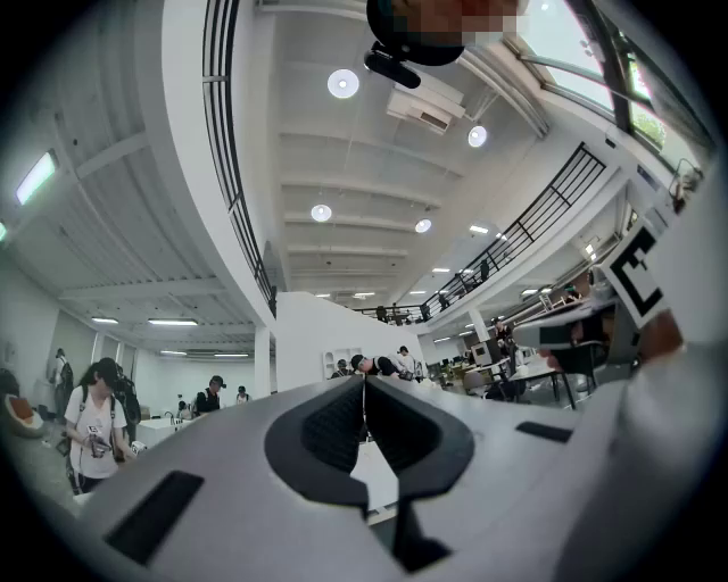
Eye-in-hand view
### Which lies at a shorter distance from the camera: the point at column 432, row 354 or the point at column 228, row 161?
The point at column 228, row 161.

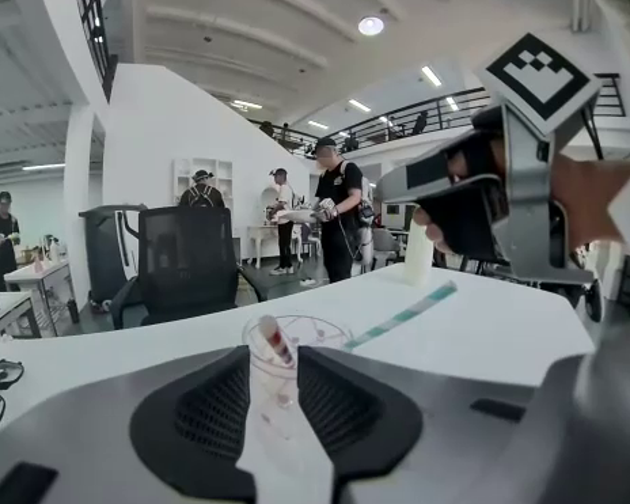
### Which lies at a shorter distance from the camera: the point at column 139, row 203 or the point at column 246, row 178?
The point at column 139, row 203.

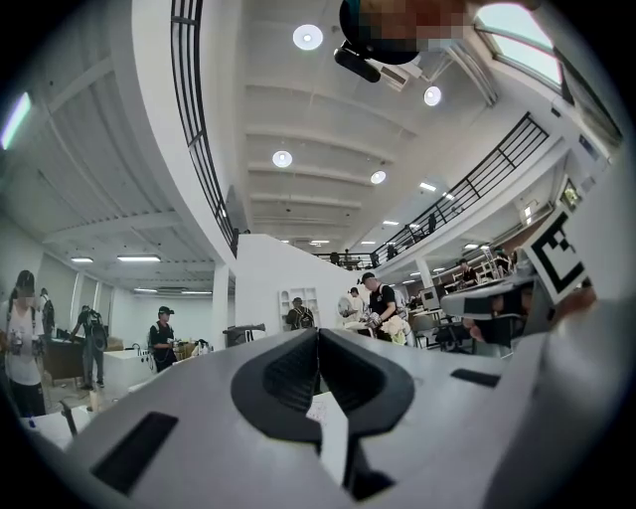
### Which lies at a shorter distance from the camera: the point at column 207, row 168 or the point at column 338, row 123?
The point at column 207, row 168.

